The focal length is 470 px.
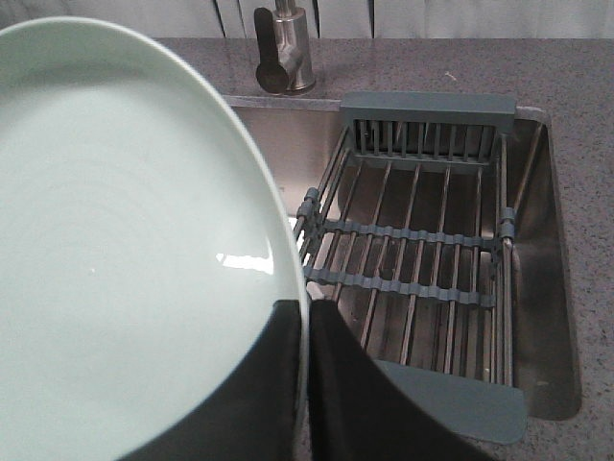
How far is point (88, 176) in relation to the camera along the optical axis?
15.5 cm

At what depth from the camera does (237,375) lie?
7.9cm

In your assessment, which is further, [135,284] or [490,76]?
[490,76]

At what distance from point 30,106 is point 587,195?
40.9cm

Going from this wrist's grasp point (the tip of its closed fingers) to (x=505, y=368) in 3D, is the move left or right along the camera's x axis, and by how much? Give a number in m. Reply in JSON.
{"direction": "right", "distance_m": 0.130}

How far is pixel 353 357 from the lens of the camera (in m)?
0.084

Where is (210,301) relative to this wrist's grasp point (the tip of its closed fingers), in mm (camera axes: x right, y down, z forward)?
(-28, -5, 20)

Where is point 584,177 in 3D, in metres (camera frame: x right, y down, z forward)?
(0.244, -0.033, 0.418)

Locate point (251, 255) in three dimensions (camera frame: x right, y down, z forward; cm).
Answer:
(-1.6, 1.2, 13.8)

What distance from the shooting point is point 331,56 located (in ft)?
2.244

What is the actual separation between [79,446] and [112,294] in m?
0.045

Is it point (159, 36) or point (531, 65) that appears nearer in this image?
point (531, 65)

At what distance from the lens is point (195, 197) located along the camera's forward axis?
145 mm

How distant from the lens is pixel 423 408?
0.282 meters

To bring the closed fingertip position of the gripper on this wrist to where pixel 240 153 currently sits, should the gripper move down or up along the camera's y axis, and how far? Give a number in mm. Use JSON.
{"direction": "up", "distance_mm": 47}

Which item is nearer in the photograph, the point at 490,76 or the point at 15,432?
the point at 15,432

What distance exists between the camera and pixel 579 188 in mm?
409

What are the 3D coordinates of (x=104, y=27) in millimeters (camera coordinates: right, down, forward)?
(-56, -52, 132)

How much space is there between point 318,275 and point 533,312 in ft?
0.665

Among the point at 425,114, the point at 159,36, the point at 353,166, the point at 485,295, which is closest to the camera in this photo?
the point at 485,295

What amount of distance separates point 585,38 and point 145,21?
0.659 meters

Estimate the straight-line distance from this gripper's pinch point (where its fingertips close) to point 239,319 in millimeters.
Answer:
24

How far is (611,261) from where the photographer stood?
1.135 ft

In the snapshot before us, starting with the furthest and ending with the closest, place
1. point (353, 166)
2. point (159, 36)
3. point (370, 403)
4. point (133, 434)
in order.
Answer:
point (159, 36), point (353, 166), point (133, 434), point (370, 403)

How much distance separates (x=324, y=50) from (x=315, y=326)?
661 millimetres

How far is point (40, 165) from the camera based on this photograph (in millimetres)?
157
